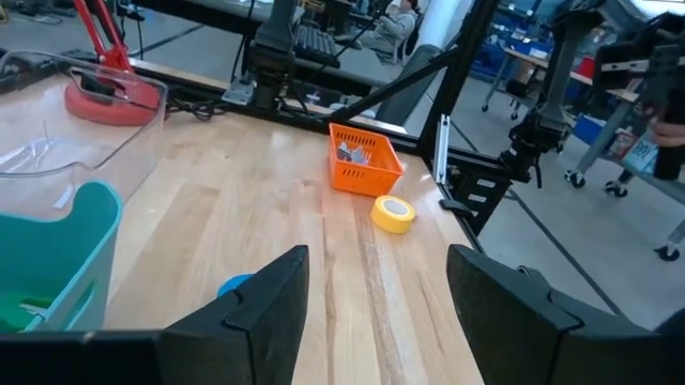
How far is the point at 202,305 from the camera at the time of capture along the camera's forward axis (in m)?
0.306

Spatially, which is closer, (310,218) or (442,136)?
(310,218)

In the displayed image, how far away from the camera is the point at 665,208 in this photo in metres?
3.681

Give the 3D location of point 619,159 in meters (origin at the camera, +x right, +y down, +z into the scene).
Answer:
(2.643, -0.346, 3.308)

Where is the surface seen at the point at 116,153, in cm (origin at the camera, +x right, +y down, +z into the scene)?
(-21.2, -3.9, 31.8)

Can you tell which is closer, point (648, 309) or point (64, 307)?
point (64, 307)

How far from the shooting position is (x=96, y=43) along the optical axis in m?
0.523

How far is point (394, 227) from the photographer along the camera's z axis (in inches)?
19.04

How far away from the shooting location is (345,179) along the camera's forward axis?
1.750 ft

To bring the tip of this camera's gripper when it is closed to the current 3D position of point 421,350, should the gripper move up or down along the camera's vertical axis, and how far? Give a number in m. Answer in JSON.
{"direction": "down", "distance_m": 0.129}

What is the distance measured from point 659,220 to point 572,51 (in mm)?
3721

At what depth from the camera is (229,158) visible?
1.740 feet

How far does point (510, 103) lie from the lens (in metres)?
4.842

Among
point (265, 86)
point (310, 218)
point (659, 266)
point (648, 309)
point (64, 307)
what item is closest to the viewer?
point (64, 307)

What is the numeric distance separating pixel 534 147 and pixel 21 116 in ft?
3.020

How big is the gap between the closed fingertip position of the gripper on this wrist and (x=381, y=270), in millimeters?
315

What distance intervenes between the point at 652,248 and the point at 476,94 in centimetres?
324.9

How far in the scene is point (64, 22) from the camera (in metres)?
3.318

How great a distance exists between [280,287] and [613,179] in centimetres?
455.1

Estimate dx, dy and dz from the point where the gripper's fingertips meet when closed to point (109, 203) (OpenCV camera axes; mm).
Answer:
(-161, -14, 110)

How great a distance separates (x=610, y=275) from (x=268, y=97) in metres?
2.506

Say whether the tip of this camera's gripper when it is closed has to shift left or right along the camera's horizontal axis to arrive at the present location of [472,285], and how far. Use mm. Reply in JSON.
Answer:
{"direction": "right", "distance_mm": 23}

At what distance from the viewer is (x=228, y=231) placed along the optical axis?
1.300ft

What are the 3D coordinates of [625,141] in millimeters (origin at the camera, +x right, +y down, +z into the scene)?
(2704, -522, 3306)

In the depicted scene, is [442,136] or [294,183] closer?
[294,183]

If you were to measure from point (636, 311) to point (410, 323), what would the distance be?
229.9 cm

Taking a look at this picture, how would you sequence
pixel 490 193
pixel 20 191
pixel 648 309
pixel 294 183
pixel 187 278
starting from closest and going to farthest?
pixel 20 191 → pixel 187 278 → pixel 294 183 → pixel 490 193 → pixel 648 309
